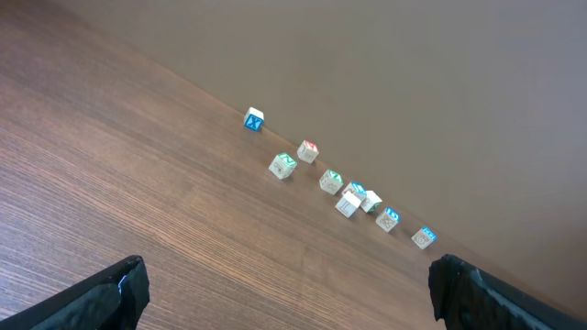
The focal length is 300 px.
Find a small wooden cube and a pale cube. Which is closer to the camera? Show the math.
Small wooden cube: pixel (282, 166), depth ≈ 48.6 cm
Pale cube: pixel (425, 236), depth ≈ 57.5 cm
Depths: 48.6 < 57.5
Closer: small wooden cube
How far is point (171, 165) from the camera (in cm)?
36.8
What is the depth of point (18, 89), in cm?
32.5
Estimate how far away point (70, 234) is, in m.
0.24
